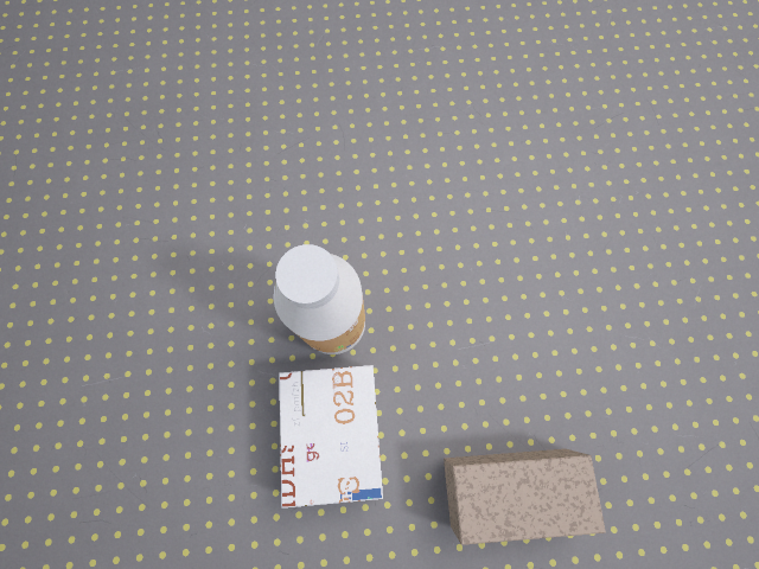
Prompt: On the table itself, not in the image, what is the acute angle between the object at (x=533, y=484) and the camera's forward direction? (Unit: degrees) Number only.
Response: 84

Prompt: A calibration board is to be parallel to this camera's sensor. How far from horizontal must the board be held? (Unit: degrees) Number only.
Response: 15

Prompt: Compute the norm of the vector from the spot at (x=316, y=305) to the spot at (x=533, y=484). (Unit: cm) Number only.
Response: 18.4

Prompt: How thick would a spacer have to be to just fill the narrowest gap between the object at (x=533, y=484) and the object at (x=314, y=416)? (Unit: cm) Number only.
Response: 4.6

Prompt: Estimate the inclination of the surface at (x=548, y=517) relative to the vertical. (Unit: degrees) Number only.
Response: 90

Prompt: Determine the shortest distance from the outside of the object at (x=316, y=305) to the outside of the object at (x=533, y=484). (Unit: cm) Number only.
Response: 10.5

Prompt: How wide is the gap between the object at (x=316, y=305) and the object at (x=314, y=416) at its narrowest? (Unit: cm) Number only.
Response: 1.3

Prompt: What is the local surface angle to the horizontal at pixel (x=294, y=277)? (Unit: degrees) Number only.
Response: 0

